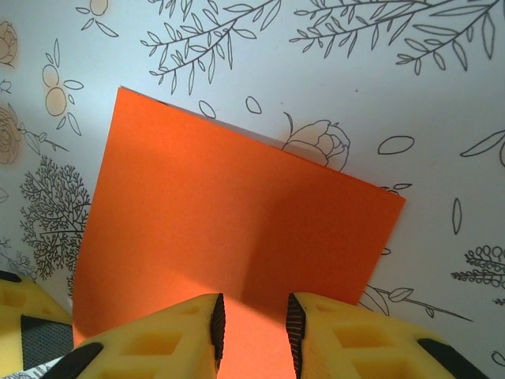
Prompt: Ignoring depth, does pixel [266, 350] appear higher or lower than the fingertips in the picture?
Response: lower

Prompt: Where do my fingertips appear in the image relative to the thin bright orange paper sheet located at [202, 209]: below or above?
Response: below

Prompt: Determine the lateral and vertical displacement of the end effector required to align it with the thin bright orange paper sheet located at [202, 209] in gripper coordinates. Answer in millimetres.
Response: 18 millimetres to the left / 23 millimetres up

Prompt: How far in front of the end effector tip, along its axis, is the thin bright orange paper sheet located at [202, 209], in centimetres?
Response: 1.9 centimetres

